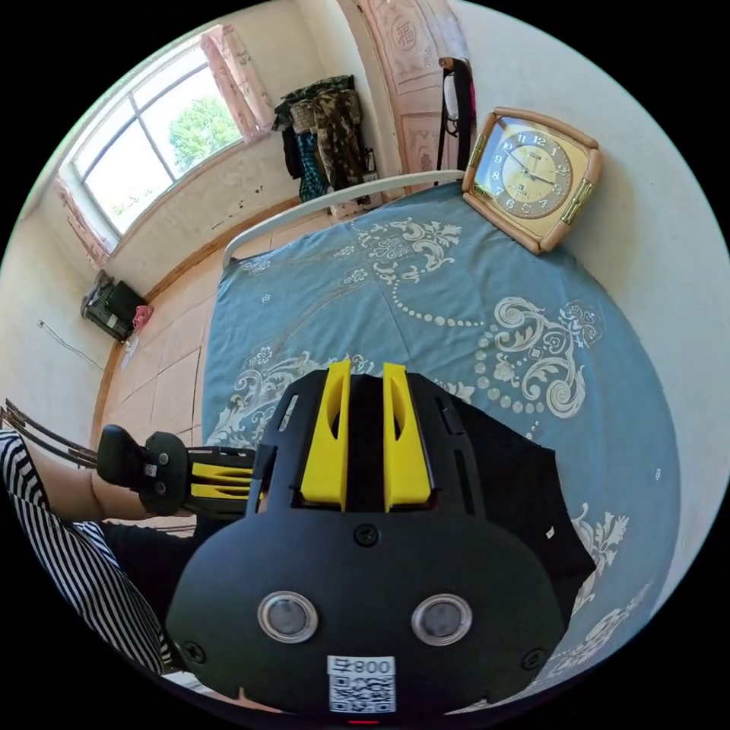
Looking at this photo, what's the depth of the surface at <443, 234>, in centimeters? Number only.
Answer:
50.4
hey which is further back, the surface at <236, 336> or the surface at <211, 432>
Answer:
surface at <236, 336>
For the surface at <263, 324> and the surface at <285, 252>, whose distance to the camera is larger?
Answer:
surface at <285, 252>
I'd like to know the distance between the surface at <263, 324> and the surface at <285, 252>. Use centimeters. Number only.
Answer:
28.7
